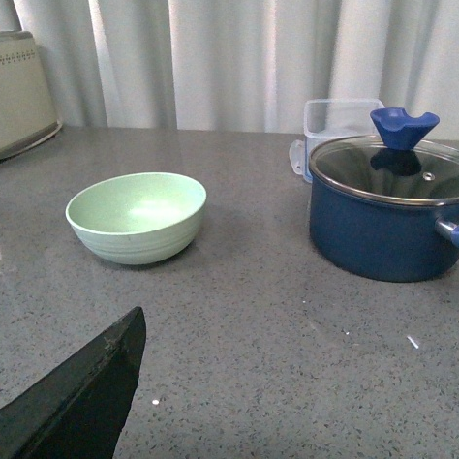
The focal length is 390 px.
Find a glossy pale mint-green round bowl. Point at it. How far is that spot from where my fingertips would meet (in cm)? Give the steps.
Where the fingertips would meet: pixel (295, 317), depth ≈ 10.0 cm
Glossy pale mint-green round bowl: pixel (137, 217), depth ≈ 43.7 cm
Ahead = object depth - fingertip depth = 43.7 - 10.0 = 33.7 cm
Right of the fingertips ≈ -15.3 cm
Down from the fingertips ≈ -3.8 cm
Total distance = √(ahead² + right² + down²) = √(33.7² + (-15.3)² + (-3.8)²) = 37.2 cm
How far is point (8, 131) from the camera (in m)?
0.639
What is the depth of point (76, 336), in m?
0.299
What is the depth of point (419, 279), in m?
0.354
